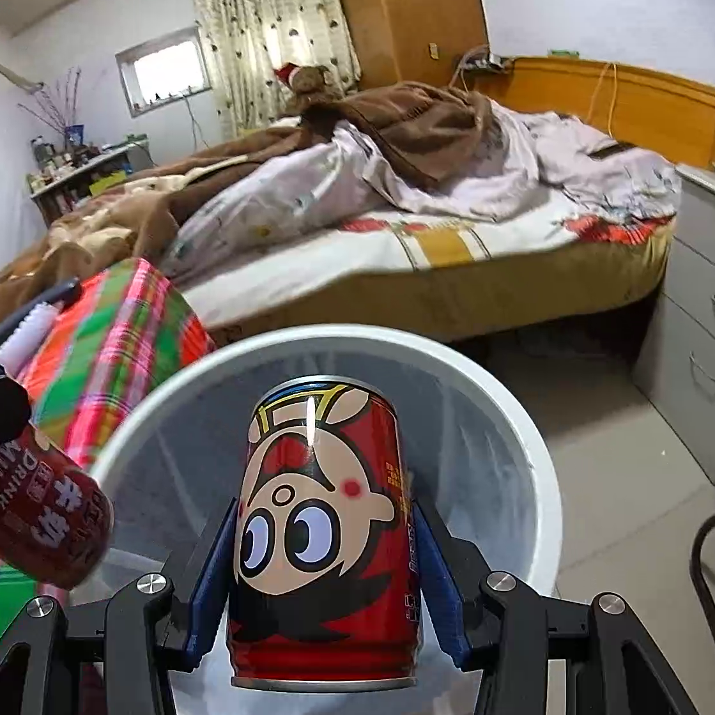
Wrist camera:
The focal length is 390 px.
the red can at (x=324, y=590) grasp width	5 cm
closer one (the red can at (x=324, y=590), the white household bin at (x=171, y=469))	The red can
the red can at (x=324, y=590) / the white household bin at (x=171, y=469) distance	19 cm
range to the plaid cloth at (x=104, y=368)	29 cm
